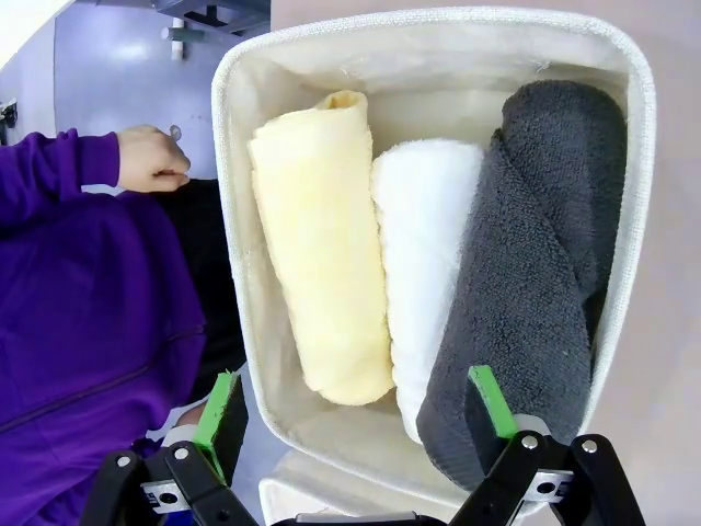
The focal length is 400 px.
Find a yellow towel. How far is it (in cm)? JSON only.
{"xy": [310, 153], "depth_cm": 21.1}
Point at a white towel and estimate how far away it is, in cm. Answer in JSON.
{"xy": [424, 180], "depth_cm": 22.0}
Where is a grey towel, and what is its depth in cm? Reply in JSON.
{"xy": [539, 241], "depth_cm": 15.9}
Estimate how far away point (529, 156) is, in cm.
16.9
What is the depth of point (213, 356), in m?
0.586
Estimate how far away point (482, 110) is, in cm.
24.7
